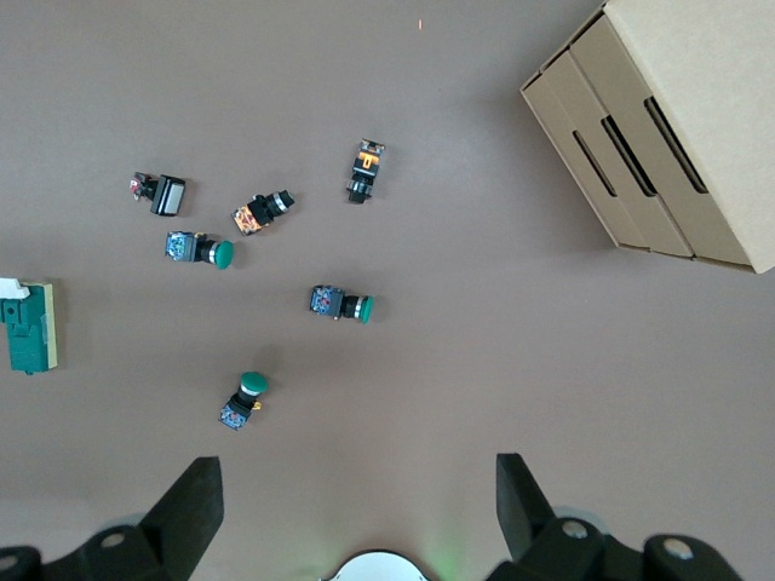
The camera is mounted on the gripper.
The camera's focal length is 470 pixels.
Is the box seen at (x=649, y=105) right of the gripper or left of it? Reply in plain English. To line up with the box, the gripper must shift right.
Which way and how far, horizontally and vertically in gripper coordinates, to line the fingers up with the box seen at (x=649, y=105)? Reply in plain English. To line the gripper up with the box seen at (x=649, y=105) in its own frame, it should move 8.5 inches to the right and 7.1 inches up.
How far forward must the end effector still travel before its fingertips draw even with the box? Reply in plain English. The along-axis distance from the fingertips to the box works out to 8.6 inches.
